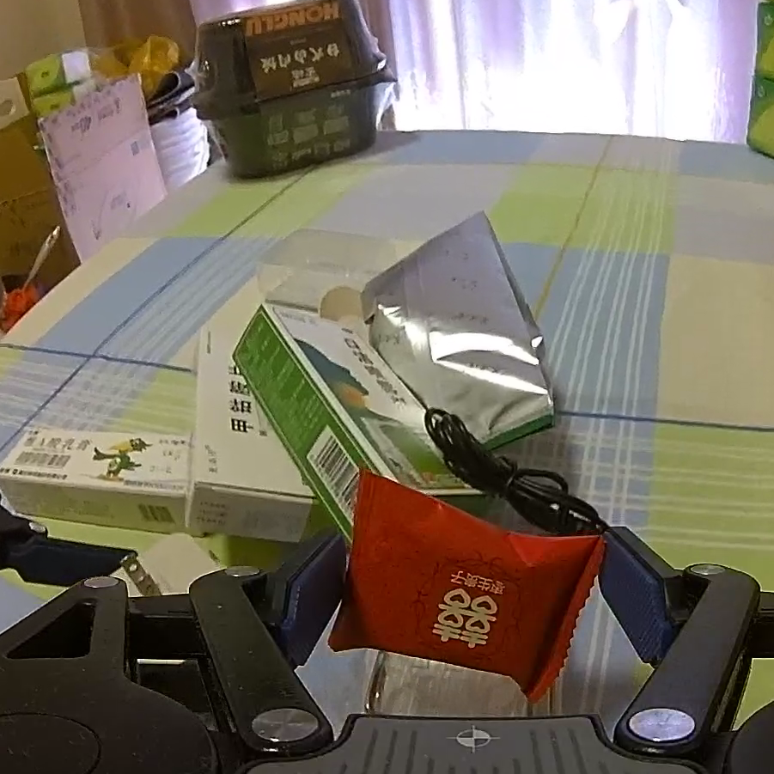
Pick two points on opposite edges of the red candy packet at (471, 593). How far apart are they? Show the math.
Physical size ≈ 5.0 cm
Edges: (350, 560), (574, 622)
Apparent size = √((574 - 350)² + (622 - 560)²) = 232 px
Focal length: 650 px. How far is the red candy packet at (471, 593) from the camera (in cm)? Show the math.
Distance from the camera = focal length × physical size / apparent size = 650 × 5.0 / 232 = 14.0 cm
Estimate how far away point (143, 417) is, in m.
0.331
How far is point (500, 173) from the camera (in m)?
0.568
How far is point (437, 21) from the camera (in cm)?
133.9
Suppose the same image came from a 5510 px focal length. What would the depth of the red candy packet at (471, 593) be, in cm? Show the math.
Distance from the camera = focal length × physical size / apparent size = 5510 × 5.0 / 232 = 118.8 cm
